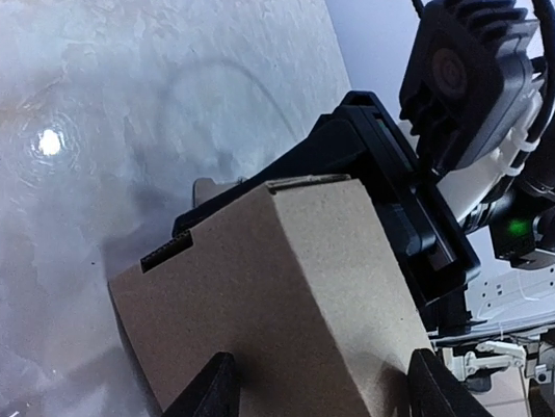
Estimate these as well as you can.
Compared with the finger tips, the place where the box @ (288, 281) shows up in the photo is higher.
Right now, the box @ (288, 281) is 3.1 centimetres from the gripper tips.
